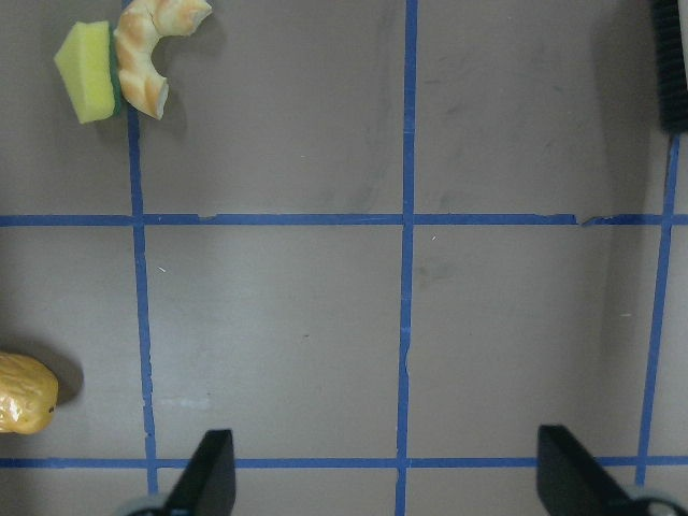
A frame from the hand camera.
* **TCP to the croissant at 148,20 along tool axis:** 26.2 centimetres
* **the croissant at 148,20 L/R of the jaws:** Left
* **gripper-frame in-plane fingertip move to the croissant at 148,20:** 17.2 centimetres to the left, 22.7 centimetres up
